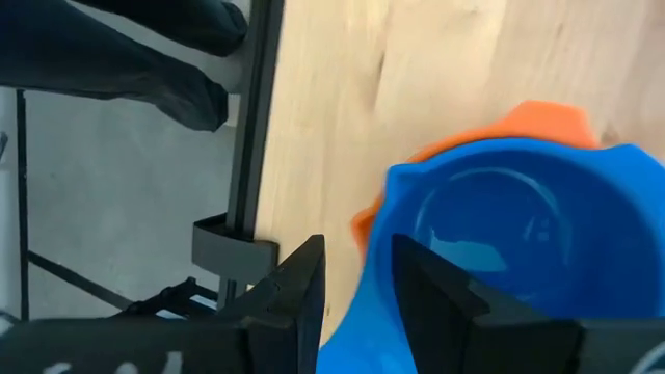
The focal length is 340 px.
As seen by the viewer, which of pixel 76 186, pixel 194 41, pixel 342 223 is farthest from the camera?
pixel 76 186

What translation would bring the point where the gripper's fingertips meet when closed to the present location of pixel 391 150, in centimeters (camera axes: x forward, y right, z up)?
(5.1, 1.9, 3.8)

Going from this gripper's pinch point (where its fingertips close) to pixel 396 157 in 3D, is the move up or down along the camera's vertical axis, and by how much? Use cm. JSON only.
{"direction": "up", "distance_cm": 3.4}

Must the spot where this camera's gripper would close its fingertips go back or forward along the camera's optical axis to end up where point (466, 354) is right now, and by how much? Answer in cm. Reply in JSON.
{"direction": "back", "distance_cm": 4.8}

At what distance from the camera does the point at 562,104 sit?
5.22 inches

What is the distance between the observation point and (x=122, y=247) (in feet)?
4.969

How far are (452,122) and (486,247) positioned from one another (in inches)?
2.20

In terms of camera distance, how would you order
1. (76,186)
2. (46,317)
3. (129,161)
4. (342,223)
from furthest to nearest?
1. (46,317)
2. (76,186)
3. (129,161)
4. (342,223)

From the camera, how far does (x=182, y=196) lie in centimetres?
133.1

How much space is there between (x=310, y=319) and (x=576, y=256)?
0.110m

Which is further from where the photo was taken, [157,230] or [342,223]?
[157,230]

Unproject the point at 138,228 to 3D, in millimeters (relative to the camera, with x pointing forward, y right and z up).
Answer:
(1453, -823, -164)

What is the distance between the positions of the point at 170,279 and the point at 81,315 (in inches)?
27.83

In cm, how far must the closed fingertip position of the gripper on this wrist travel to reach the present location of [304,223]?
7.8

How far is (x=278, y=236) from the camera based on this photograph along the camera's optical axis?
19.1 centimetres

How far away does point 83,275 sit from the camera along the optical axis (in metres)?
1.652

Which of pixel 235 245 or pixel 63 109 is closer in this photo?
pixel 235 245

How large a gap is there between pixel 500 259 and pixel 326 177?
88 mm

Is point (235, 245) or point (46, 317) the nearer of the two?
point (235, 245)

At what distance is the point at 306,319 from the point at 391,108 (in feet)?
0.380

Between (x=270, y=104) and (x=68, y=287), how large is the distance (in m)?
2.082

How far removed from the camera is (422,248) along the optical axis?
0.303ft

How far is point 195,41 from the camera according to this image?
0.899 metres

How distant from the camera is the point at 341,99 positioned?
166mm

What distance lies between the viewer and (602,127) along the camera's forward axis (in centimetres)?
12.9

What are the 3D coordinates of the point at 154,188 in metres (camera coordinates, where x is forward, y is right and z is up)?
(1.375, -0.714, 0.006)

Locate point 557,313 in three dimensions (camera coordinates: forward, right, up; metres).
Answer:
(0.130, 0.090, -0.048)
